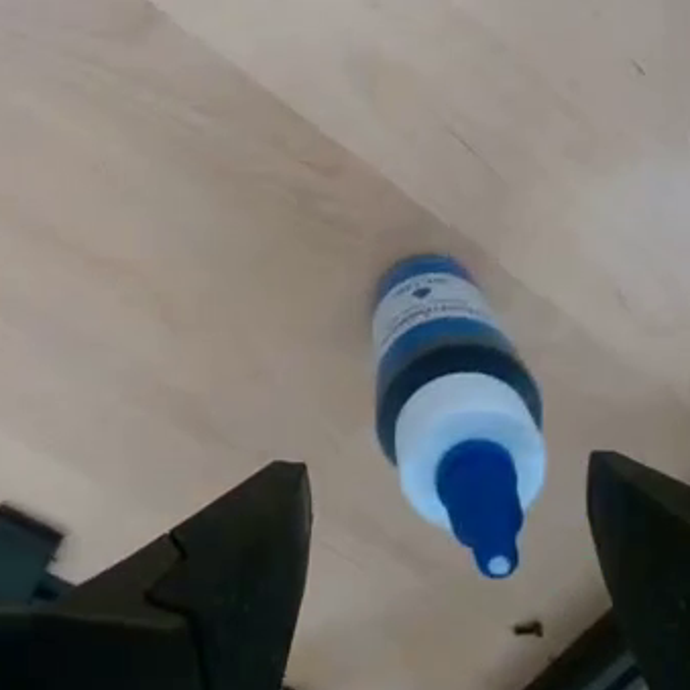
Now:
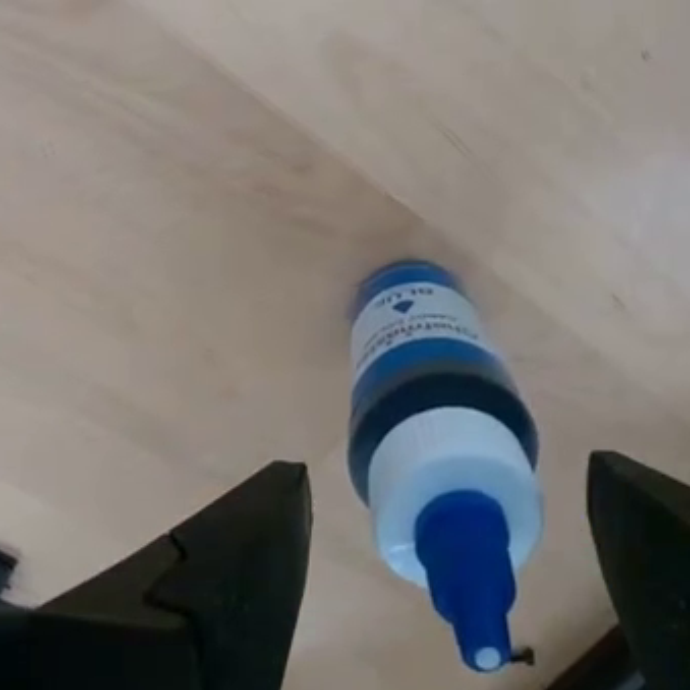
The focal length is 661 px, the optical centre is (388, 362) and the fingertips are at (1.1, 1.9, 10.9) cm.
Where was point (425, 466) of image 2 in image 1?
[444, 419]
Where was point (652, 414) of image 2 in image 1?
[651, 397]
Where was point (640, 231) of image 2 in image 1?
[634, 227]
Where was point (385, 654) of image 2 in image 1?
[404, 621]
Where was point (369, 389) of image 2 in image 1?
[393, 362]
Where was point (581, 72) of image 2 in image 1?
[579, 83]
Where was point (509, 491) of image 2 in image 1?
[517, 442]
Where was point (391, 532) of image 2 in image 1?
[414, 482]
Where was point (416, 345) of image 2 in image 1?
[433, 323]
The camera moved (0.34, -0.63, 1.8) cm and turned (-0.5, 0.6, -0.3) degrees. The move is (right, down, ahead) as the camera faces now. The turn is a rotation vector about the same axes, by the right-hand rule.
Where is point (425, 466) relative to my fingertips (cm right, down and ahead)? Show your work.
Match in image 1: (444, 419)
Lens distortion: small
Corrected for the turn = (444, 419) rotated by (0.5, -0.6, 0.3) degrees = (437, 413)
Parallax in y = 413 - 466 = -53 px
Pixels from centre = 413 - 362 = 51 px
Depth = (focal length * move down - pixels from centre * move ahead) / parallax = (661 * (-0.63) - 51 * 1.8) / (-53) = (-416.43 - 91.8) / (-53) = -508.23 / (-53) = 9.6 cm
Right of the camera = (x - centre x) * depth / focal length = (425 - 388) * 9.6 / 661 = 0.5 cm
Down from the camera = (y - centre y) * depth / focal length = (466 - 362) * 9.6 / 661 = 1.5 cm
From the fingertips = (right, down, depth) - fingertips = (0.5, 1.5, 9.6) - (1.1, 1.9, 10.9) = (-0.6, -0.4, -1.3) cm
Between the fingers? yes
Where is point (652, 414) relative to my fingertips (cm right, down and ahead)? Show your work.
Match in image 1: (651, 397)
Lens distortion: small
Corrected for the turn = (651, 397) rotated by (0.5, -0.6, 0.3) degrees = (643, 392)
Parallax in y = 392 - 414 = -22 px
Pixels from centre = 392 - 362 = 30 px
Depth = (focal length * move down - pixels from centre * move ahead) / parallax = (661 * (-0.63) - 30 * 1.8) / (-22) = (-416.43 - 54) / (-22) = -470.43 / (-22) = 21.4 cm
Right of the camera = (x - centre x) * depth / focal length = (652 - 388) * 21.4 / 661 = 8.5 cm
Down from the camera = (y - centre y) * depth / focal length = (414 - 362) * 21.4 / 661 = 1.7 cm
From the fingertips = (right, down, depth) - fingertips = (8.5, 1.7, 21.4) - (1.1, 1.9, 10.9) = (7.4, -0.2, 10.5) cm
Between the fingers? no
